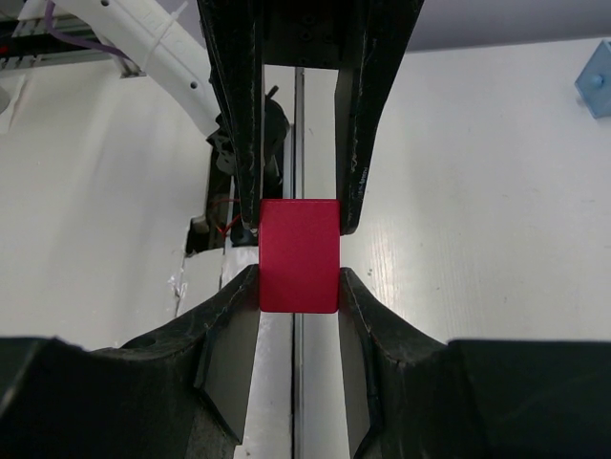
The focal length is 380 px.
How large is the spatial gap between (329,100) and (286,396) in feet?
1.444

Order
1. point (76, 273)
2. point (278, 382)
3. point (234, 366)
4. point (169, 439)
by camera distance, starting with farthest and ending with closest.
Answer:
point (76, 273)
point (278, 382)
point (234, 366)
point (169, 439)

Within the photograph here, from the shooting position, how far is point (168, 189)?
55.8 cm

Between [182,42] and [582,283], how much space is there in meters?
0.520

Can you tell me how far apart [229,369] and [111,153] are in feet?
2.003

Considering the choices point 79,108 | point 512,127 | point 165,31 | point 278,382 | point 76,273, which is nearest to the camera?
point 165,31

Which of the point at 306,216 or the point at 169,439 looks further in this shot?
the point at 306,216

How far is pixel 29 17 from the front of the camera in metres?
0.795

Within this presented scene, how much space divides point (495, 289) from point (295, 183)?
295 mm

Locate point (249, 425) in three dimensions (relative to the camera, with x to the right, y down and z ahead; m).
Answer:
(-0.069, 0.214, 0.402)

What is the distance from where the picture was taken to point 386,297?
45.4 centimetres

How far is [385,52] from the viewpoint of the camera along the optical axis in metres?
0.116

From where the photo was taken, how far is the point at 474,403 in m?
0.031

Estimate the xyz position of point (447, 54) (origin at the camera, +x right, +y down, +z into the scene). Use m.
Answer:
(0.225, -0.289, 0.626)

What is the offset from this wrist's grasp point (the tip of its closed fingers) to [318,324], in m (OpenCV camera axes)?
(0.011, 0.098, 0.299)

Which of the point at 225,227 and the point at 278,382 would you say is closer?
the point at 278,382

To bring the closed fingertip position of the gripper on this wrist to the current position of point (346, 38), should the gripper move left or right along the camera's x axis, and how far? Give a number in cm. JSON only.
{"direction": "right", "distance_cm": 1.9}

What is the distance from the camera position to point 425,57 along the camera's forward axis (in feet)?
2.062

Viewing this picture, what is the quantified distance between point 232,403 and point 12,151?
736 mm

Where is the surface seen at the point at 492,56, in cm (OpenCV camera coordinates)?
(29.5, -28.1, 61.5)

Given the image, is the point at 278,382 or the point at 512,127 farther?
the point at 512,127

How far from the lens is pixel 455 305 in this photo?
0.441 metres

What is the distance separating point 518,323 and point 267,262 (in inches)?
15.48

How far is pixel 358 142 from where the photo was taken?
12.7 cm

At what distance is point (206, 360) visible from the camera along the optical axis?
0.075 metres

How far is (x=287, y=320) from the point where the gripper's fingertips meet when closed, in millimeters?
316

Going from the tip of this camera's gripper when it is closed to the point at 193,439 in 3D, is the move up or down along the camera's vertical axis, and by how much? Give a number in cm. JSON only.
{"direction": "down", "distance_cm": 2.3}
